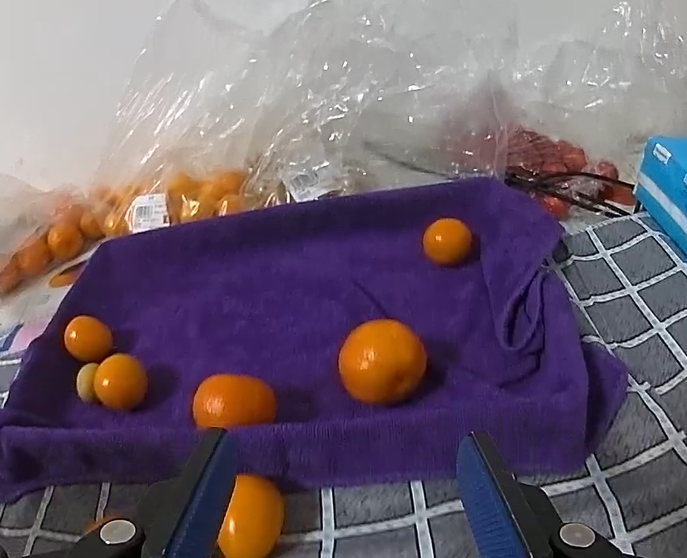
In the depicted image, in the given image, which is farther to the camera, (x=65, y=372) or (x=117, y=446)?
(x=65, y=372)

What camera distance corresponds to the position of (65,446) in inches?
8.51

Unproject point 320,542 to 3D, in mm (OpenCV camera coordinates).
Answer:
(-10, 115, 189)

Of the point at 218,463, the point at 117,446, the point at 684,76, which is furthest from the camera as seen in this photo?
the point at 684,76

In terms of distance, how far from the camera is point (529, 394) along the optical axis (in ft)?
0.72

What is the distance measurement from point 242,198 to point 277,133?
0.209 ft

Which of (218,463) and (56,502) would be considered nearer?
(218,463)

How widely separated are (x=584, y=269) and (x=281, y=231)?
221 millimetres

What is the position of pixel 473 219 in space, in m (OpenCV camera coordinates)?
(0.094, -0.044, 0.342)

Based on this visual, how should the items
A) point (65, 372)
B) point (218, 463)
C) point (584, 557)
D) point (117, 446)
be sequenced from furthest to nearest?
point (65, 372) > point (117, 446) > point (218, 463) > point (584, 557)

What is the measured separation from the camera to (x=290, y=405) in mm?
251

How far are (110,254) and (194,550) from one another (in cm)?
34.7

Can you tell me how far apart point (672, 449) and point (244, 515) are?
19.3cm

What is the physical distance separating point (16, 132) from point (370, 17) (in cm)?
46.9

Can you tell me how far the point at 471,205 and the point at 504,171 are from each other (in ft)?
0.15

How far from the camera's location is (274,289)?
1.095 feet

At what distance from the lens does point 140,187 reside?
1.436 feet

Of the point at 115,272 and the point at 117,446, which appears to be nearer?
the point at 117,446

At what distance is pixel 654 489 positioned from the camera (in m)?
0.16

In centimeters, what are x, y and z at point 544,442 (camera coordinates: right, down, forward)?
(8.7, 6.9, 18.8)

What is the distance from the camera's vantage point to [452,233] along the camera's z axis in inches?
12.25

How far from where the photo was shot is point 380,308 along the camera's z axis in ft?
0.97

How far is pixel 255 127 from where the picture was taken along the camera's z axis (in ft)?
1.37
